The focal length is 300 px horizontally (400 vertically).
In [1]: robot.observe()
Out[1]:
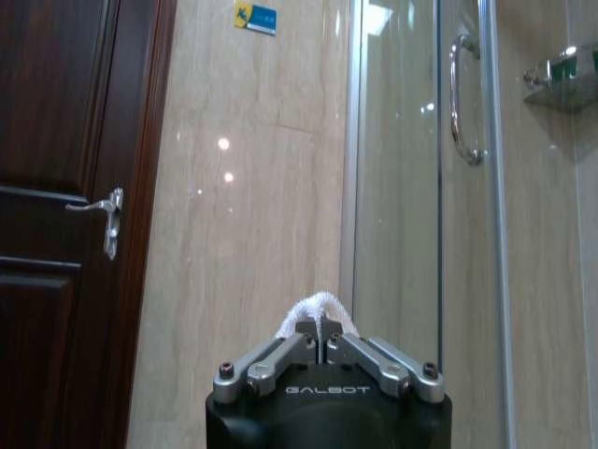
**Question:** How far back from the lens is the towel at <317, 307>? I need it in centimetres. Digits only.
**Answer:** 20.8

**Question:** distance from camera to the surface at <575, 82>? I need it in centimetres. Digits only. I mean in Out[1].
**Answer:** 101.8

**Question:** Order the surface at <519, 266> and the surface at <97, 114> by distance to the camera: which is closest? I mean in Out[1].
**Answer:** surface at <97, 114>

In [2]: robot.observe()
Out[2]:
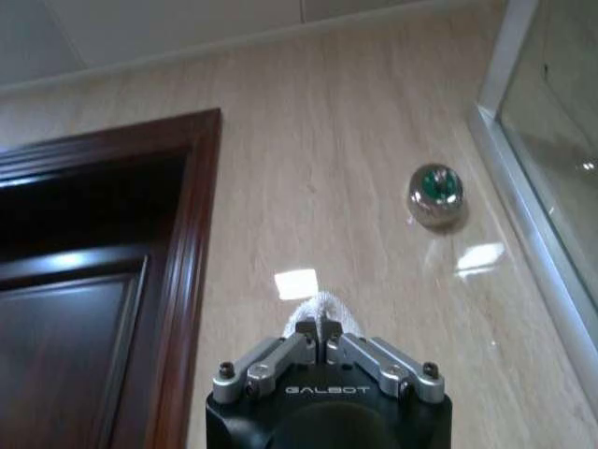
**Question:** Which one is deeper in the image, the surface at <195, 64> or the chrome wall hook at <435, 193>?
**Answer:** surface at <195, 64>

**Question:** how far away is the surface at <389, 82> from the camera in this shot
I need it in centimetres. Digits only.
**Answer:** 68.7

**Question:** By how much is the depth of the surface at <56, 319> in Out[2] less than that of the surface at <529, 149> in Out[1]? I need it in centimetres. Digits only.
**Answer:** 43.7

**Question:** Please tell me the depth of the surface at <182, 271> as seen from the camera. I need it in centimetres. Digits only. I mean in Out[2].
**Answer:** 50.4

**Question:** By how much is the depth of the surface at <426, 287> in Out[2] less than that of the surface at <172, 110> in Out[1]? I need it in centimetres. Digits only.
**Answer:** 35.2

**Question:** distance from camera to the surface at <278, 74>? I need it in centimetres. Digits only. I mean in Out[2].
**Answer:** 75.0

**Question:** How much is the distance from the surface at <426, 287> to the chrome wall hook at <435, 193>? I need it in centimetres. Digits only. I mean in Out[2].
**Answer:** 12.1

